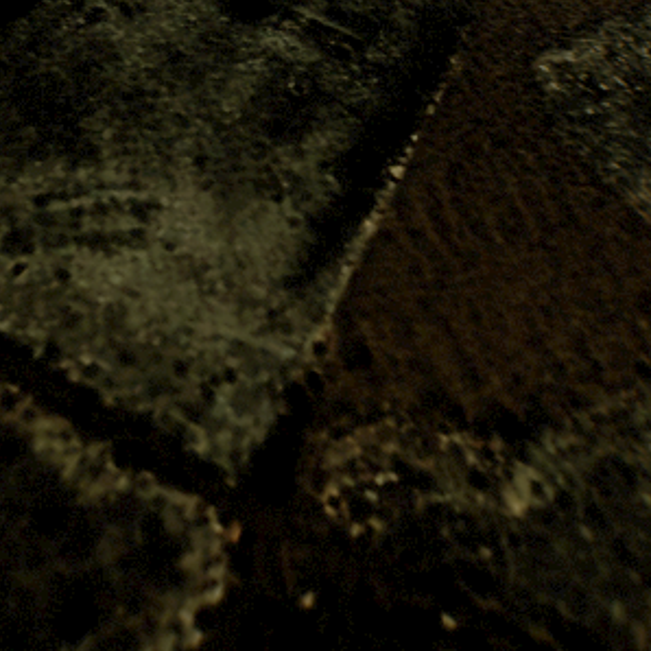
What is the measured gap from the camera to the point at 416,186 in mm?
2898

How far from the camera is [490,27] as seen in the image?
3801 millimetres

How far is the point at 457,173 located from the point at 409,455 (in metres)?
1.32

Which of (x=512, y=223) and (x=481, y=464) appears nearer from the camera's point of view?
(x=481, y=464)

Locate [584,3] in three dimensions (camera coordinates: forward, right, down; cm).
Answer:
(427, 150, -192)

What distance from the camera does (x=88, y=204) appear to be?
7.56 feet

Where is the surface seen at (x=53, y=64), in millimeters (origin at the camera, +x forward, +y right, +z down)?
(2616, -1114, -1070)

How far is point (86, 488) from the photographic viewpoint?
1.84 meters

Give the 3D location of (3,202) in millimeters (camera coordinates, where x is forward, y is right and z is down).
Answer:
(2189, -1090, -407)

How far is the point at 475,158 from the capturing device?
10.2ft

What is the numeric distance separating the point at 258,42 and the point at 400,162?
0.89m

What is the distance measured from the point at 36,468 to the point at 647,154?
3.04 metres

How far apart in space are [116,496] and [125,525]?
0.07m

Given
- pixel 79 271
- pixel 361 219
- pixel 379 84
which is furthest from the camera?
pixel 379 84

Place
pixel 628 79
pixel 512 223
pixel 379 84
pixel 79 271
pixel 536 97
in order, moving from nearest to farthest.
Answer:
pixel 79 271 < pixel 512 223 < pixel 379 84 < pixel 536 97 < pixel 628 79

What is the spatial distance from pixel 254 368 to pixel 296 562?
1.80 ft

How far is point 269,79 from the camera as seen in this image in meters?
2.99

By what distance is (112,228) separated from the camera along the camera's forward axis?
2288 mm

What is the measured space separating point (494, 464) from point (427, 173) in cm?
121

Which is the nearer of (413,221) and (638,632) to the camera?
(638,632)

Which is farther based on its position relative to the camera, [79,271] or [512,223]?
[512,223]

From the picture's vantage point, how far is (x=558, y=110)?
352 cm

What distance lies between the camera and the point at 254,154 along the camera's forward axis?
271cm
